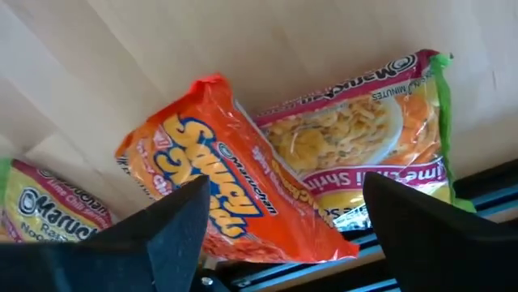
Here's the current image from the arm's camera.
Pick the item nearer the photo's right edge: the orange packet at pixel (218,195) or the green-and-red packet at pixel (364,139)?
the green-and-red packet
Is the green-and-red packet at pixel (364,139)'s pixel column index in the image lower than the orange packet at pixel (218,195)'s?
no
